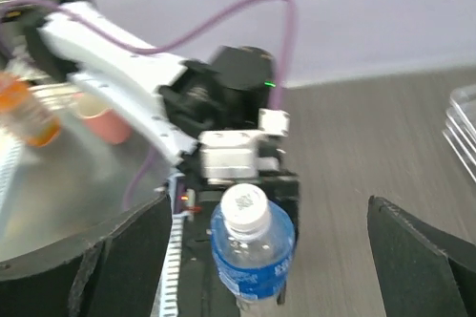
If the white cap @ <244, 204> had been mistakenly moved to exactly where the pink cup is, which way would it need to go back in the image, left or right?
right

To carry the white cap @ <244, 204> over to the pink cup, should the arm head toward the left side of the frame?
yes

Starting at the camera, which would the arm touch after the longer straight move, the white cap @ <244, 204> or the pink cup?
the pink cup

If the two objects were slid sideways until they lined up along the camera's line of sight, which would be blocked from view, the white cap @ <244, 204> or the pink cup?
the pink cup

